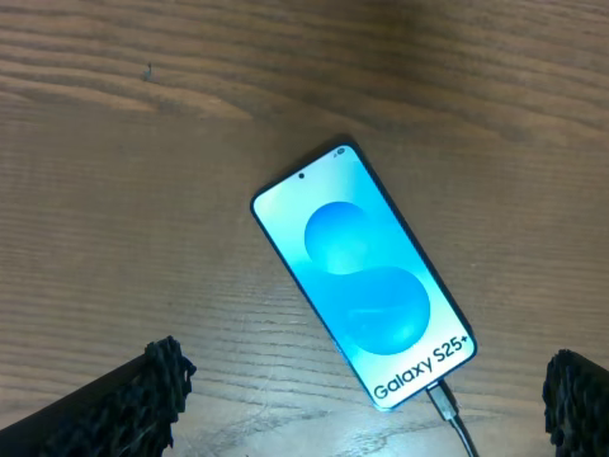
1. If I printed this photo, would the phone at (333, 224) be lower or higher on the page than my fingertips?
Higher
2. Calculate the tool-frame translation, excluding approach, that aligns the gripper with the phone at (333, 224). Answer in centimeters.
Left 2.0 centimeters, down 3.5 centimeters
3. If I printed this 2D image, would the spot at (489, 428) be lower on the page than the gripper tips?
Yes
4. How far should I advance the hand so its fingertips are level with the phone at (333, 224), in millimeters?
About 156 millimeters
